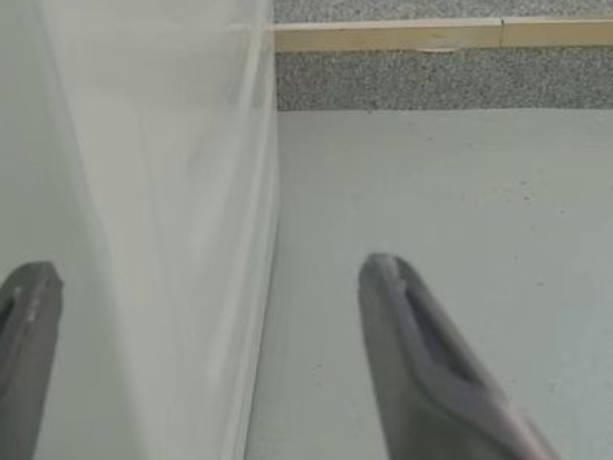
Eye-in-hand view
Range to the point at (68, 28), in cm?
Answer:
Around 19 centimeters
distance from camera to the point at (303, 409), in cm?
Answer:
Around 63 centimeters
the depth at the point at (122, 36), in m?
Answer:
Around 0.23 meters
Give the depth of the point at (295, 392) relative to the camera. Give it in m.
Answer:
Around 0.65 meters
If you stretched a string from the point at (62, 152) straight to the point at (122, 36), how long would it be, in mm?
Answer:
Around 53 millimeters
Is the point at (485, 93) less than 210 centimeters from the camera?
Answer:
Yes
